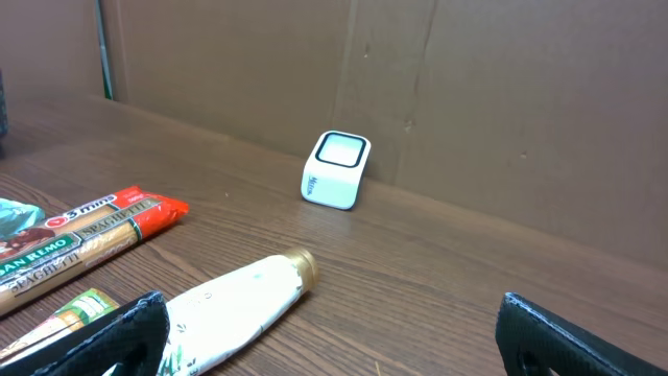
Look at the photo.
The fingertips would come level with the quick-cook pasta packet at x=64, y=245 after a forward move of 0.20 meters.
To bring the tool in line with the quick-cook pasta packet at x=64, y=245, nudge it left.
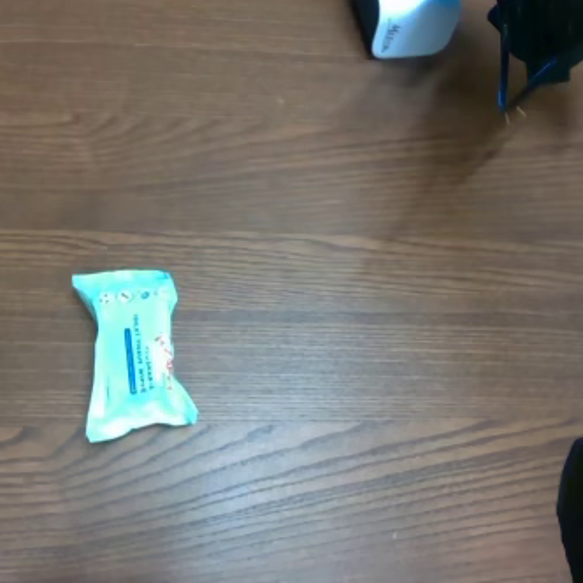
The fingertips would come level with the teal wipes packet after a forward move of 0.25 meters.
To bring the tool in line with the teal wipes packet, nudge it left.
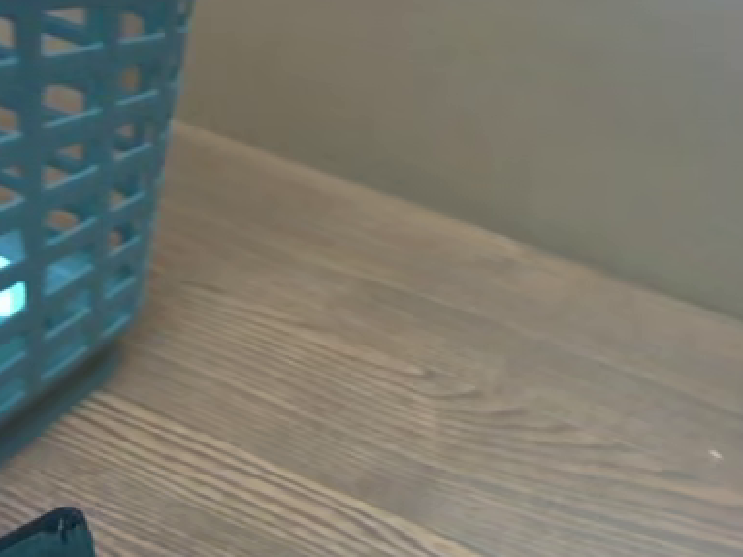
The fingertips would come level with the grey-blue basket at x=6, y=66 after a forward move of 0.11 meters.
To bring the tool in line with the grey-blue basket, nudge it left.
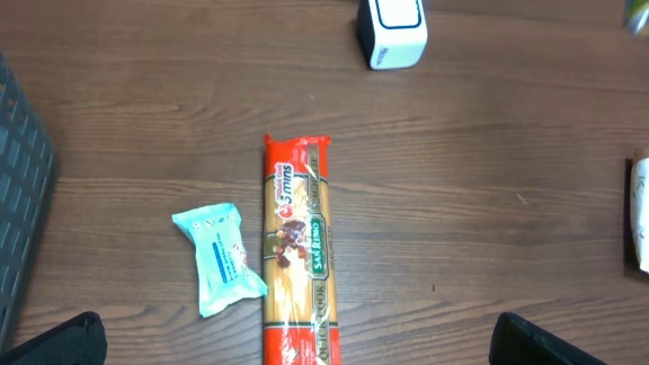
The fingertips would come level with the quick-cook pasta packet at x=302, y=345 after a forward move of 0.21 meters.
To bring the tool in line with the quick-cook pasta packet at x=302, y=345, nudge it right.
